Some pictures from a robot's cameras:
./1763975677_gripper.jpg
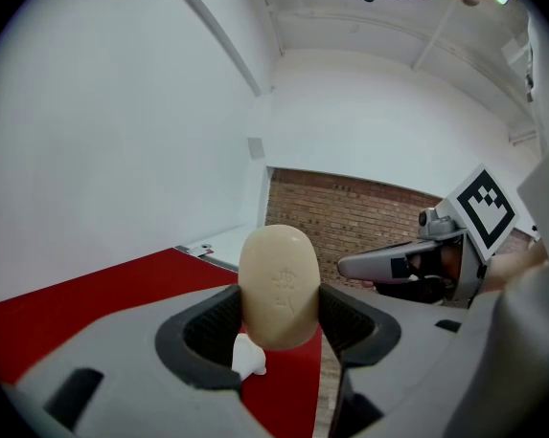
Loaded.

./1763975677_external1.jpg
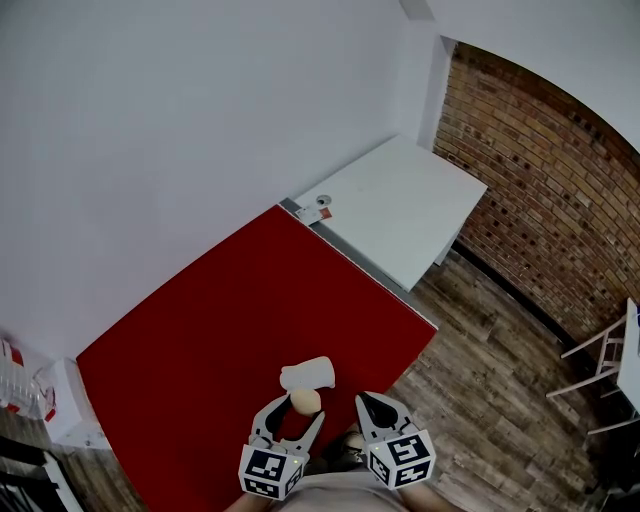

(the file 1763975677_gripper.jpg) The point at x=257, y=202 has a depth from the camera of 149.9 centimeters.
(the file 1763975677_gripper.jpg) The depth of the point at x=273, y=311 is 9.3 centimeters.
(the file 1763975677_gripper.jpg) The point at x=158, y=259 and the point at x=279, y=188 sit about 135.1 centimeters from each other.
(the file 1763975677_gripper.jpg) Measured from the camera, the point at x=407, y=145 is 111.5 centimeters away.
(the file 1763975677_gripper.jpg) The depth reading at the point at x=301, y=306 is 9.5 centimeters.
